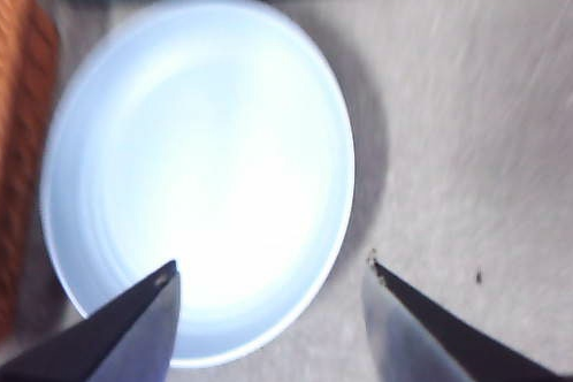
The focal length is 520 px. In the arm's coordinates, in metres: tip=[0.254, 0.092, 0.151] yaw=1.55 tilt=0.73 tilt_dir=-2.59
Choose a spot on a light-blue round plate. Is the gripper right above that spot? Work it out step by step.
Light-blue round plate: pixel (198, 170)
Where the gripper would land: (402, 297)
Gap right in the picture ≈ -0.119 m
Gap up in the picture ≈ 0.073 m
Picture right, in the arm's axes = (cos(yaw), sin(yaw)) = (cos(1.55), sin(1.55)) = (0.021, 1.000)
Picture up, in the arm's axes = (-sin(yaw), cos(yaw)) = (-1.000, 0.021)
Move = gap right × picture right + gap up × picture up = -0.119 × (0.021, 1.000) + 0.073 × (-1.000, 0.021) = (-0.075, -0.117) m
Goal = tip + move = (0.254, 0.092) + (-0.075, -0.117) = (0.179, -0.025) m
Length of the move = √((-0.075)² + (-0.117)²) = 0.139 m
Lined up (within 0.02 m)? 0.139 ≥ 0.02, so no
